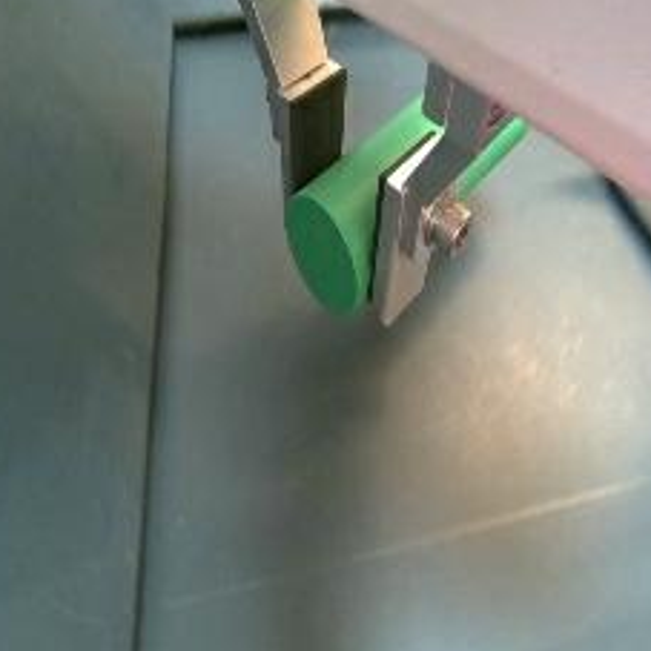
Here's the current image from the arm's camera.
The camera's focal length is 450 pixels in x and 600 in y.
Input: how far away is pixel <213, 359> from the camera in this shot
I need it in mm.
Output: Roughly 162 mm from the viewpoint.
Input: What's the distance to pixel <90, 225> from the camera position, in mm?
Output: Depth: 154 mm.
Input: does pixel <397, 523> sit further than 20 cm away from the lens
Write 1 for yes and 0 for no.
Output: 0
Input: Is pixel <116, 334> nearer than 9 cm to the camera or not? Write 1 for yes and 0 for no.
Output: 0
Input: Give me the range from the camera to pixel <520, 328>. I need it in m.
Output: Its depth is about 0.17 m.
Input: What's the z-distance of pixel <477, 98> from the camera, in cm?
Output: 9 cm, roughly.
